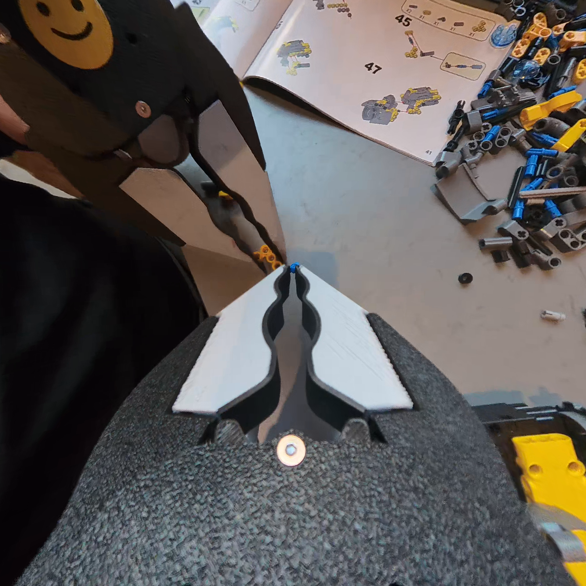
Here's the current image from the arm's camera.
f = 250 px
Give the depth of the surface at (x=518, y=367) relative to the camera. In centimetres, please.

roughly 15.8 centimetres

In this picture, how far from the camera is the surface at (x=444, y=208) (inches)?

roughly 7.0 inches

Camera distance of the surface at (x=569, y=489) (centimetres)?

roughly 11.3 centimetres

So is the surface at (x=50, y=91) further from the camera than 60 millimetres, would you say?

yes

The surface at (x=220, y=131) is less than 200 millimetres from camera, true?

yes

